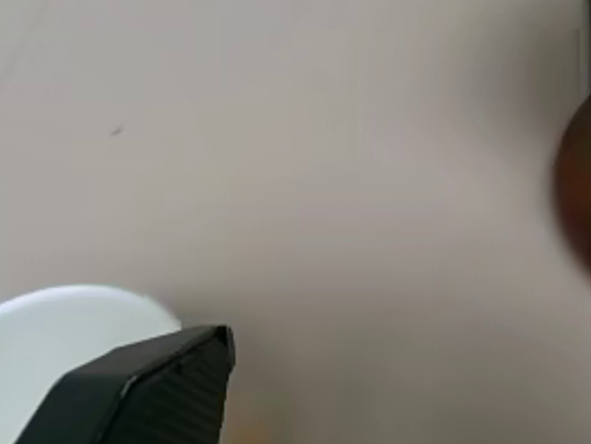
range to point x=458, y=431: 249 mm.
point x=587, y=207 depth estimate: 265 mm.
point x=458, y=431 distance from point x=168, y=109: 171 mm.
point x=168, y=109 camera depth: 351 mm.
closer to camera (point x=123, y=354 vs point x=381, y=37): Point x=123, y=354.
camera-to-point x=544, y=180 distance: 282 mm.
point x=449, y=241 depth: 282 mm.
